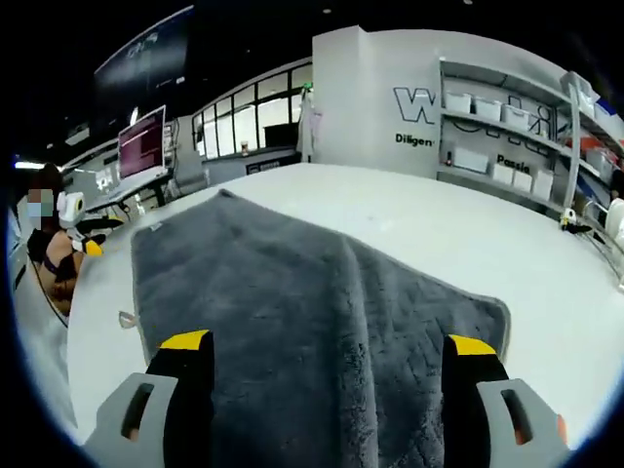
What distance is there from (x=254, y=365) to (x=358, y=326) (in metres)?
0.095

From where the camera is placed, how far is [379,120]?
2.203 m

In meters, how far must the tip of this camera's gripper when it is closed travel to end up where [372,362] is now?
0.049

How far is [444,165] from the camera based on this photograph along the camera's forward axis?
5.649 feet

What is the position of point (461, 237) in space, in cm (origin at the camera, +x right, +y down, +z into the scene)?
(26.8, -1.1, 33.6)

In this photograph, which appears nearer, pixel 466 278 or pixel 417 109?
pixel 466 278

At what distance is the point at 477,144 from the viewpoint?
1671 mm

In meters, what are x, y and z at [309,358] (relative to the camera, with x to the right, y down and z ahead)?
(-0.011, 0.093, 0.148)

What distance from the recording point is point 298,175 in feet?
2.681

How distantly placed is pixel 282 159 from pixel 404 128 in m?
1.620

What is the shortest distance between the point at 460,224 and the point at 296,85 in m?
4.018

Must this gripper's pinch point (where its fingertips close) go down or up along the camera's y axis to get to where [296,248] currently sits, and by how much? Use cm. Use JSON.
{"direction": "up", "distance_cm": 4.8}

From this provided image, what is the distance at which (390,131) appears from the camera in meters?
2.215

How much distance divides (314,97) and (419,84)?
1412 mm

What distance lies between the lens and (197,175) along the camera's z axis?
2454 mm

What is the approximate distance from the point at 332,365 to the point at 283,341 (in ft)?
0.160

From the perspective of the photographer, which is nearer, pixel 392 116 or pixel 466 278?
pixel 466 278

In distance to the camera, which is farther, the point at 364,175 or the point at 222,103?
the point at 222,103

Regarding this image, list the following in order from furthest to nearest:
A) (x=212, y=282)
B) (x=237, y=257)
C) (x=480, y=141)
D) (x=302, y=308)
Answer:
(x=480, y=141), (x=237, y=257), (x=212, y=282), (x=302, y=308)

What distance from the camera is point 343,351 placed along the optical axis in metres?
0.150

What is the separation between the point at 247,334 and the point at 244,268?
0.355 feet

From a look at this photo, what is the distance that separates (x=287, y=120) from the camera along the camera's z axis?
350.3 centimetres

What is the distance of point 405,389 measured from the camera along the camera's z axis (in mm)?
118

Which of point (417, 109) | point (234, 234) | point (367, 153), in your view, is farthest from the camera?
point (367, 153)

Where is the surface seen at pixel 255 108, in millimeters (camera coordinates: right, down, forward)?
(-1541, -3067, 3794)

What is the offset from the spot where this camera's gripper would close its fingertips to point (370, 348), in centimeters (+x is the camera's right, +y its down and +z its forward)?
(2.7, 3.1, 2.3)

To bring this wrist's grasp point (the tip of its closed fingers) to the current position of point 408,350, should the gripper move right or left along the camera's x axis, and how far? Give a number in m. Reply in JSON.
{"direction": "right", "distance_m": 0.060}
